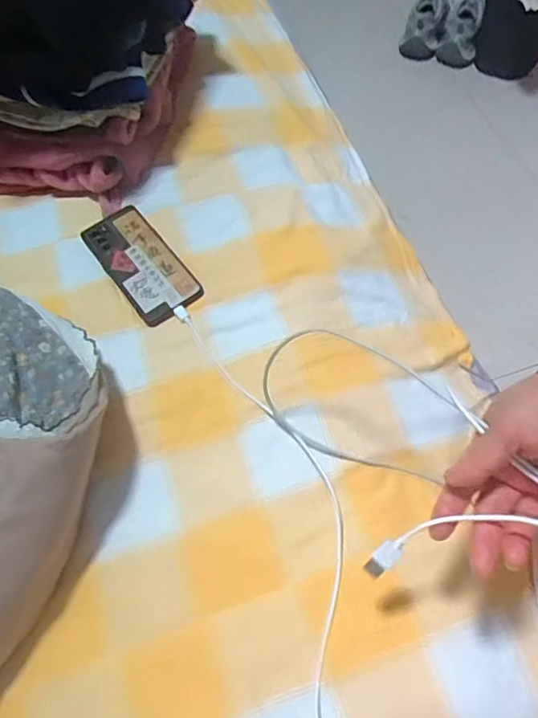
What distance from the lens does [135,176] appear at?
63.8 centimetres

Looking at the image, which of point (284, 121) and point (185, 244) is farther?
point (284, 121)

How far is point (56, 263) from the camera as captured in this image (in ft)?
1.95

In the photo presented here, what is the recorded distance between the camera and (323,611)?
0.41 m

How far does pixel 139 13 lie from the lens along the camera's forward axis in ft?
1.84

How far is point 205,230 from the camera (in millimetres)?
607

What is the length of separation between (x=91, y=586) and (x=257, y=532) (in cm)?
14.2

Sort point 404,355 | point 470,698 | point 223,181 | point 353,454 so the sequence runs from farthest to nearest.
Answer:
point 223,181, point 404,355, point 353,454, point 470,698

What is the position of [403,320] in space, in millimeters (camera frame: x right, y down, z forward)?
(152, -44, 587)

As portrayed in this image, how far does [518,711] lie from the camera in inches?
15.01

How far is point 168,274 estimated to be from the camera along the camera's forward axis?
0.58 metres

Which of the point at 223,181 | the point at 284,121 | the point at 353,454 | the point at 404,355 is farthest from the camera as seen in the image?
the point at 284,121

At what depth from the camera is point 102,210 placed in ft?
2.16

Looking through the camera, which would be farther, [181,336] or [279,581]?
[181,336]

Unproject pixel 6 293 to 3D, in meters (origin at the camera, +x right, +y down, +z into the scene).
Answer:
(-0.282, -0.070, 0.560)

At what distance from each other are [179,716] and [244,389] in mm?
270

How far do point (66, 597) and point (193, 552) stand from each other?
107 millimetres

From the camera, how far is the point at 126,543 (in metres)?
0.44

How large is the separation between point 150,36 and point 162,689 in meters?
0.67

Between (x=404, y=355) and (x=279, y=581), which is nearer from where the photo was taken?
(x=279, y=581)

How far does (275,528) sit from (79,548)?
16.8 cm

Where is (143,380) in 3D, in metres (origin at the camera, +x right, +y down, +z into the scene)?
(-0.127, 0.021, 0.525)

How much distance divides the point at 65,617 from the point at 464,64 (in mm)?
1699
